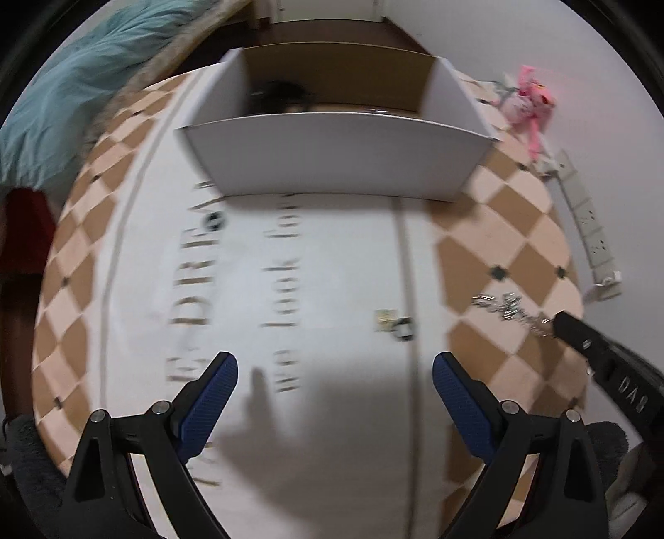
how much further back is the spot at pixel column 430, row 272 compared to the spot at pixel column 476, row 433
Use metres. Answer in JSON. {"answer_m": 0.09}
Which of the two, the spot at pixel column 451, row 346 or the spot at pixel column 412, row 213, is further from the camera? Answer in JSON. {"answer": "spot at pixel column 412, row 213"}
quick q: the spot at pixel column 282, row 83 under 0.3 meters from the cam? Answer in JSON. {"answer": true}
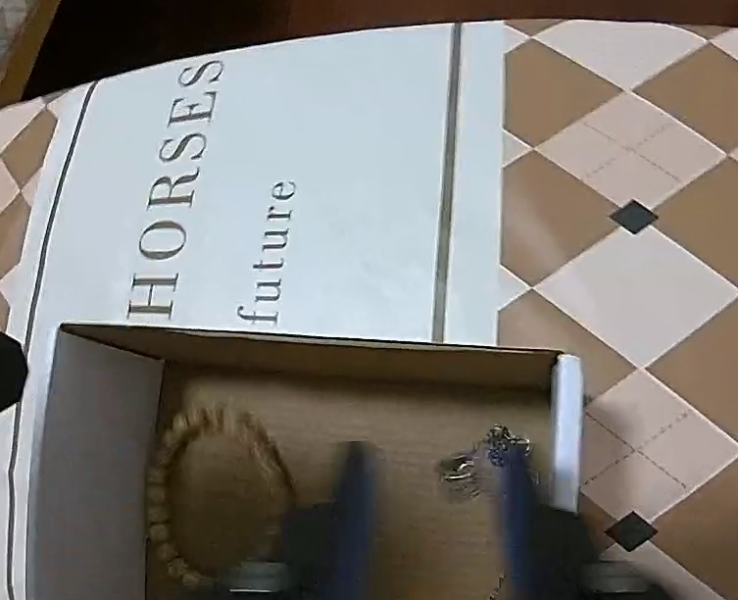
how much further back is the spot at pixel column 587, row 51 compared to the spot at pixel column 292, row 587
Use metres. Answer in JSON. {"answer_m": 0.16}
Which of the two, the spot at pixel column 665, row 279 or the spot at pixel column 201, row 255, is further from the camera? Answer in JSON. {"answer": "spot at pixel column 201, row 255"}
quick q: the spot at pixel column 74, row 360 under 0.08 meters from the cam? Answer in JSON. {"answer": false}
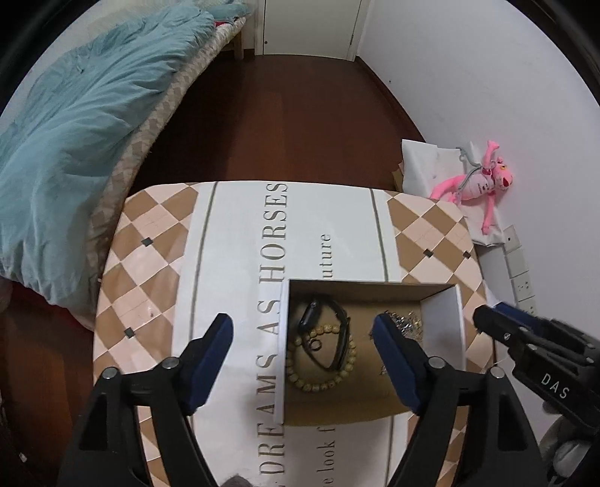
how much further back is the spot at pixel column 222, row 200 compared to the spot at pixel column 162, row 372
Use metres. Answer in JSON. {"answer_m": 0.22}
Which of the two, the spot at pixel column 274, row 123 or the spot at pixel column 140, row 378, is further from the camera? Answer in JSON. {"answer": "spot at pixel column 274, row 123"}
quick q: the spot at pixel column 160, row 315 under 0.34 meters from the cam? Answer in JSON. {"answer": true}
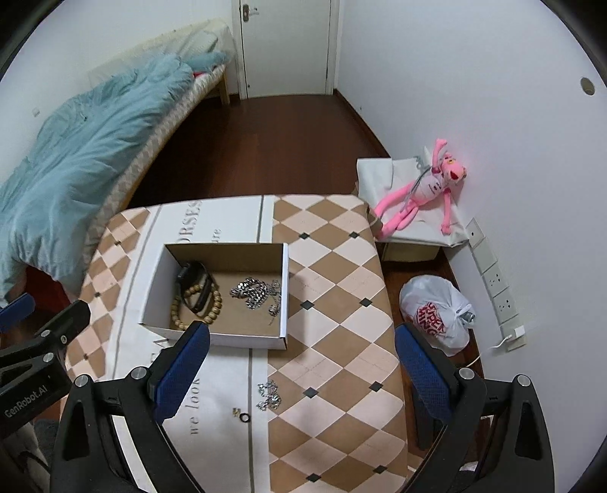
Which of the two, the spot at pixel column 408, row 190 or the spot at pixel column 217, row 451, is further from the camera? Answer in JSON. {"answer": "spot at pixel column 408, row 190"}
quick q: the spot at pixel column 399, row 188 under 0.4 meters from the cam? Answer in JSON. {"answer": false}
